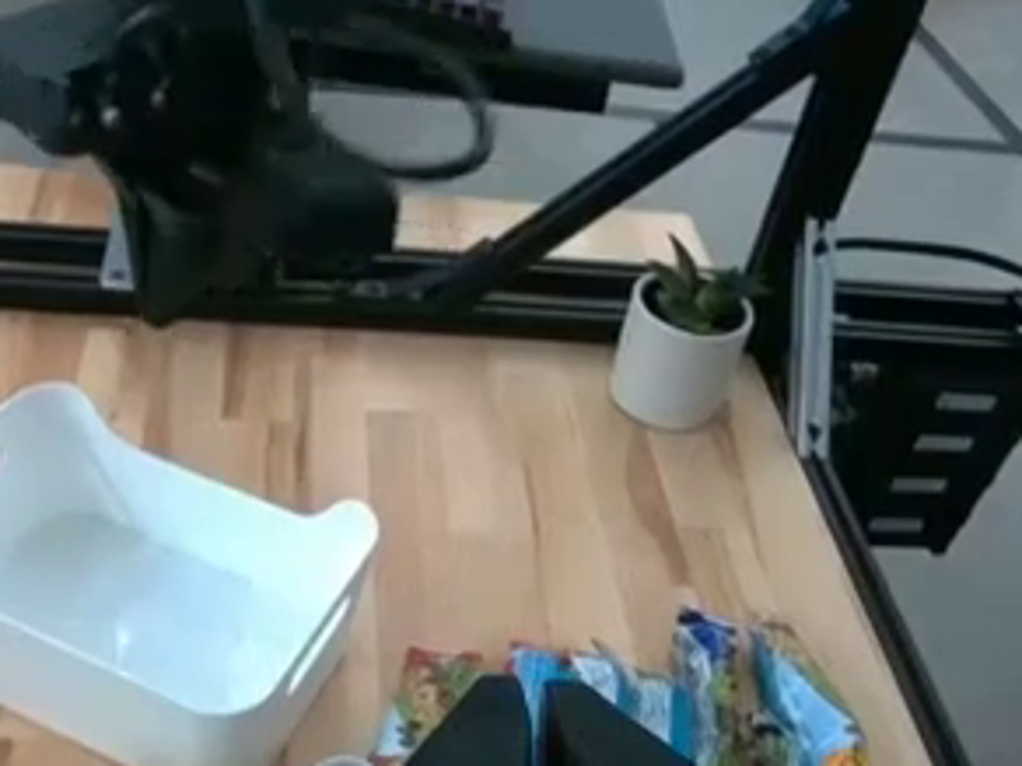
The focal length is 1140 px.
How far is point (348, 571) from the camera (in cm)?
51.2
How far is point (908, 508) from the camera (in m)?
0.898
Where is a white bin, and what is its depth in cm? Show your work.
Pixel: (120, 599)
Edge pixels: (49, 725), (157, 460)
Size in pixels = √((157 - 49)² + (725 - 460)²) = 286 px
Physical size ≈ 13.4 cm
Depth = focal length × physical size / size in pixels = 1140 × 13.4 / 286 = 53.4 cm
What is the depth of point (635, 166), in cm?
68.2
